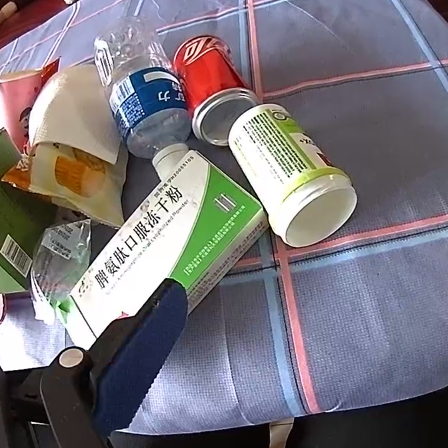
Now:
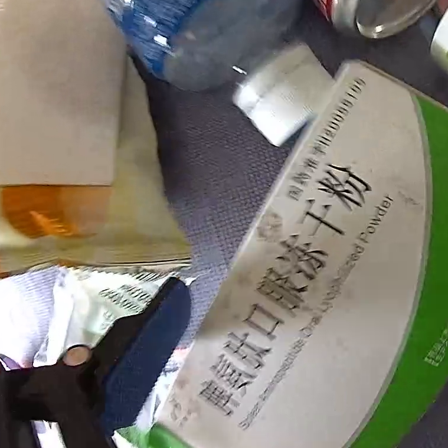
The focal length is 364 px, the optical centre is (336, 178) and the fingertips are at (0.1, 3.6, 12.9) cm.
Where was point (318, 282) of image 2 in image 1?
[154, 229]
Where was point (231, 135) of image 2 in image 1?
[150, 179]
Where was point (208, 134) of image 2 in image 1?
[143, 179]
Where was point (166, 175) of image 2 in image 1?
[122, 195]
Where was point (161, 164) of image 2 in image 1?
[123, 189]
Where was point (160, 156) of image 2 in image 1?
[124, 186]
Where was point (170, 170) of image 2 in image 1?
[124, 193]
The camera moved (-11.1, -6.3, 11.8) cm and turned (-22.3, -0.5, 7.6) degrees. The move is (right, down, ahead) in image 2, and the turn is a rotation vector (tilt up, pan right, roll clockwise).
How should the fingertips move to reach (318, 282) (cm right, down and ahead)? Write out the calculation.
In image 1: (154, 229)
Lens distortion: too large to triangulate
Depth by eye ≈ 9.3 cm
Right of the camera = (x - centre x) · depth / focal length = (318 - 336) · 9.3 / 364 = -0.5 cm
Down from the camera = (y - centre y) · depth / focal length = (282 - 178) · 9.3 / 364 = 2.7 cm
From the fingertips = (right, down, depth) - fingertips = (-0.5, 2.7, 9.3) - (0.1, 3.6, 12.9) = (-0.6, -0.9, -3.6) cm
Would closing now pinch that exact spot? no
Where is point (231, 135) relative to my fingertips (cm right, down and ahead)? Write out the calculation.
In image 1: (150, 179)
Lens distortion: too large to triangulate
Depth by eye ≈ 13.8 cm
Right of the camera = (x - centre x) · depth / focal length = (231 - 336) · 13.8 / 364 = -4.0 cm
Down from the camera = (y - centre y) · depth / focal length = (135 - 178) · 13.8 / 364 = -1.6 cm
From the fingertips = (right, down, depth) - fingertips = (-4.0, -1.6, 13.8) - (0.1, 3.6, 12.9) = (-4.1, -5.2, 0.9) cm
Would closing now pinch that exact spot? no
